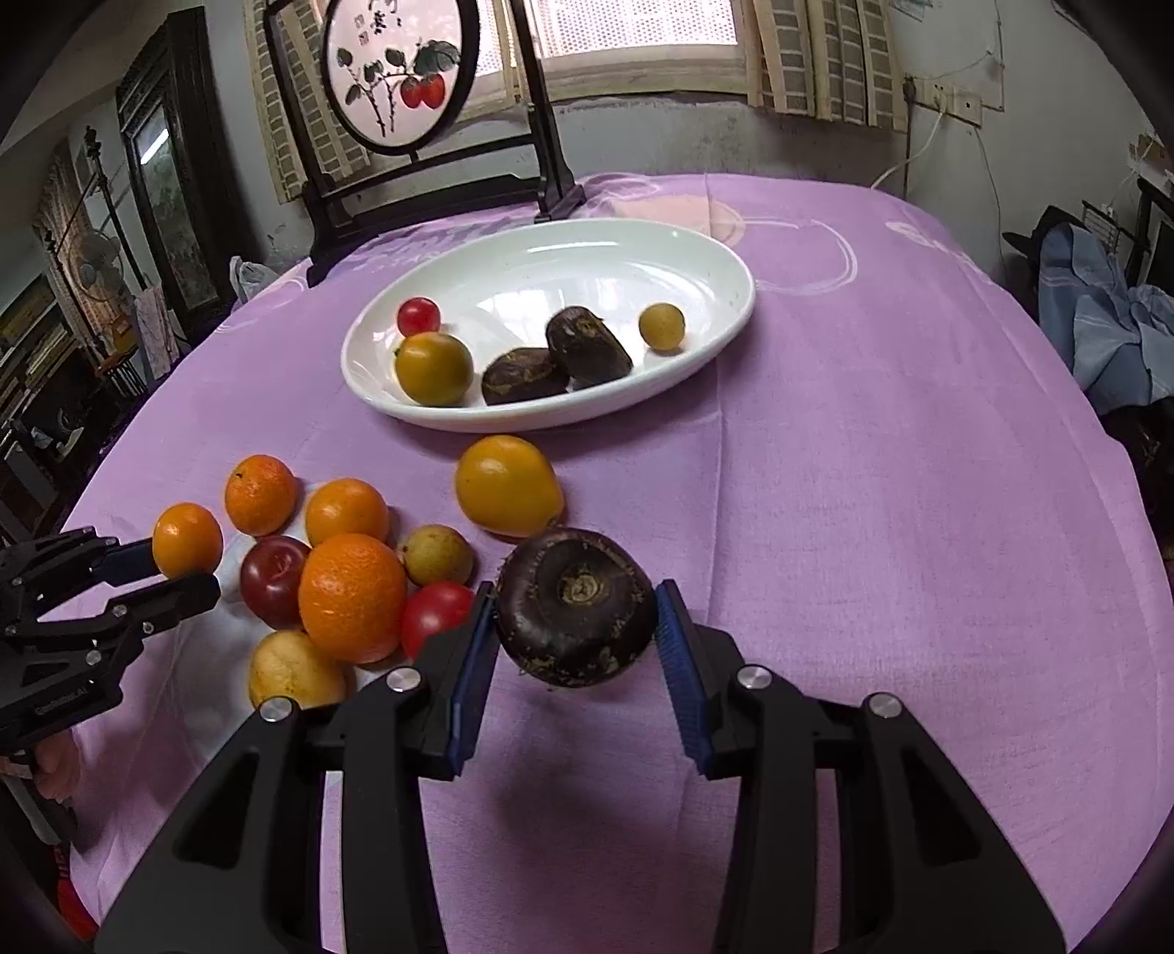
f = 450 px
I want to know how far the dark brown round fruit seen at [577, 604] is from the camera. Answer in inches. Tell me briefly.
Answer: 4.2 inches, roughly.
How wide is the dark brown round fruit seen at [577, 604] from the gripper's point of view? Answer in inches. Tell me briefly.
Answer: 1.6 inches
